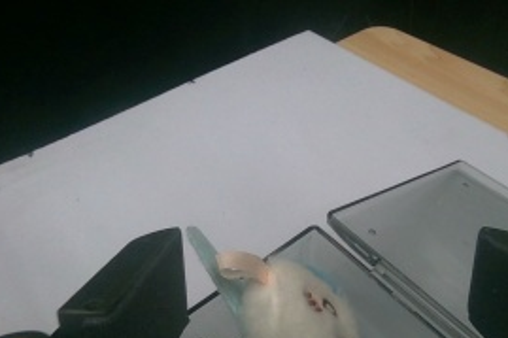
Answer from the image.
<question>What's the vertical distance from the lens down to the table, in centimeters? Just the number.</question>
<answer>17.6</answer>
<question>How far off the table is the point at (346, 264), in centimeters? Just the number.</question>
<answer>4.2</answer>
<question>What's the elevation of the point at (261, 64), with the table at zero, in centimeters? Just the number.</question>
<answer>0.0</answer>
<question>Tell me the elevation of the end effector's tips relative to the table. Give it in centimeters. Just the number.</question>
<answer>8.5</answer>
